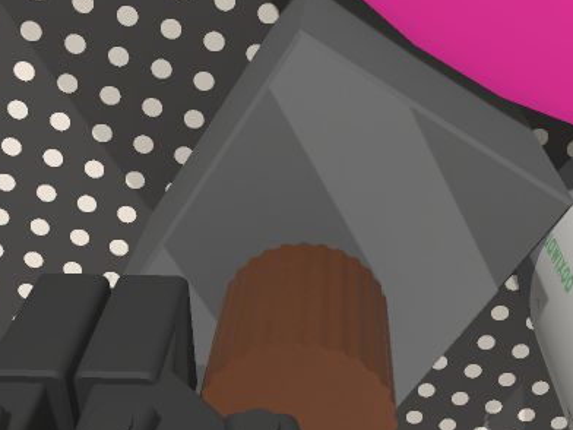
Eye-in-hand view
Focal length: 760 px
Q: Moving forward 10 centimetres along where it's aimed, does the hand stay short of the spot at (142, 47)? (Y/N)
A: N
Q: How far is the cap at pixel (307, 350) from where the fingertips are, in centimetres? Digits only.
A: 2.7
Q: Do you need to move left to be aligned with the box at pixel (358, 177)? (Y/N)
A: N
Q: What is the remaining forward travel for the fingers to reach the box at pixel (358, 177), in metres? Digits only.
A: 0.020
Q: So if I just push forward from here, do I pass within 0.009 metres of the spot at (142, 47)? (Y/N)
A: N
